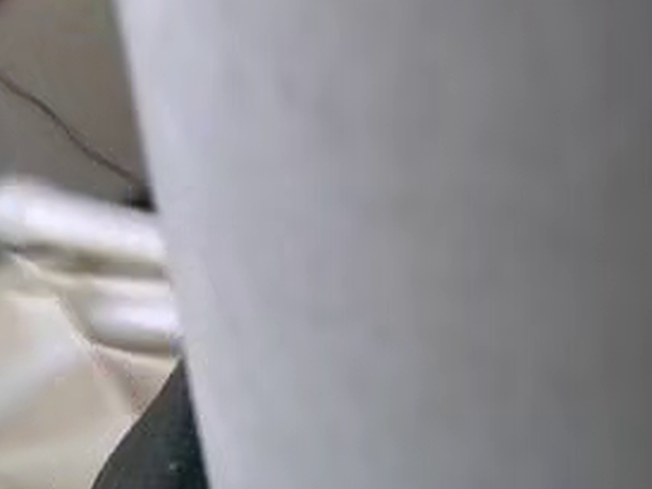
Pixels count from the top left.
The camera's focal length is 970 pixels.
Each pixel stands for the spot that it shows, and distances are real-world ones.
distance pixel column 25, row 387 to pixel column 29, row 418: 3.4 centimeters
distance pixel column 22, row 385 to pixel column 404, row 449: 53.1 centimeters
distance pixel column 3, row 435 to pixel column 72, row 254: 19.2 centimeters
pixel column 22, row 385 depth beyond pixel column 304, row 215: 50.4 centimeters
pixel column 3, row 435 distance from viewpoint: 50.8 centimeters
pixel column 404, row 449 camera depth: 5.3 centimeters
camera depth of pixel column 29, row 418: 52.1 centimeters
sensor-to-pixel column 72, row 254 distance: 67.9 centimeters
